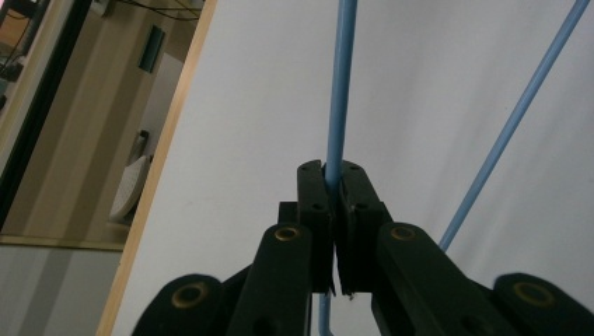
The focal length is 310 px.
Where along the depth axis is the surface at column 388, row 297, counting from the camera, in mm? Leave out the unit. 70
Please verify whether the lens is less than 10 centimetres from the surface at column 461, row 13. No
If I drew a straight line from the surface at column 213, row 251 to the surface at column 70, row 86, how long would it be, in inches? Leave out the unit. 48.5
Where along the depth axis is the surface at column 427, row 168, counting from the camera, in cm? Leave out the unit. 18.4
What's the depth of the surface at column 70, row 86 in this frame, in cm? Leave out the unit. 115.6
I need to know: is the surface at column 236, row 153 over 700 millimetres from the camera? No
